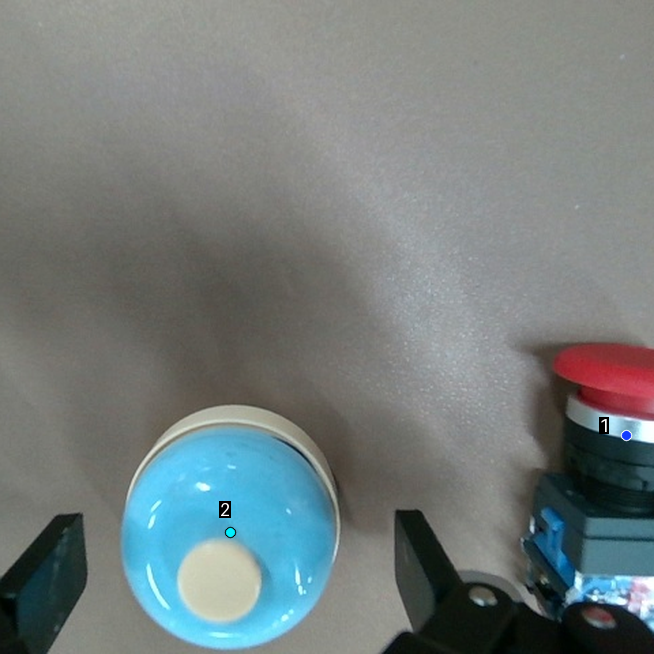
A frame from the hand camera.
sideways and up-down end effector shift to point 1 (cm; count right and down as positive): (9, -4)
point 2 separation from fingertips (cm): 4
